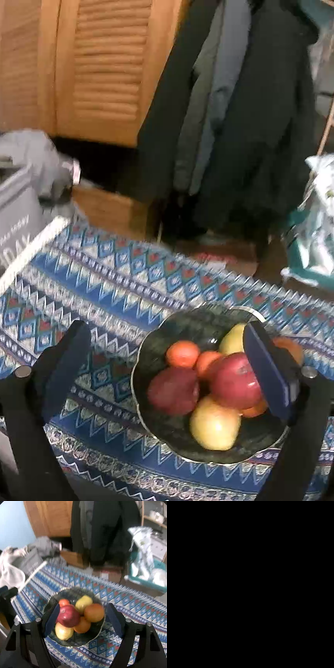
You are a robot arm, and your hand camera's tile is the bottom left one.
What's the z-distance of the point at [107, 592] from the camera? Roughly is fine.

34 centimetres

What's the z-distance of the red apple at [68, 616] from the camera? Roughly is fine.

20 centimetres

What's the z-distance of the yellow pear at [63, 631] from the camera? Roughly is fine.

22 centimetres

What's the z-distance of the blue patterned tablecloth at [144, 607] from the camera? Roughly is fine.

26 centimetres

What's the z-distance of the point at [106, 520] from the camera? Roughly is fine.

32 centimetres

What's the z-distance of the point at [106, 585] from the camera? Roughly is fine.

35 centimetres

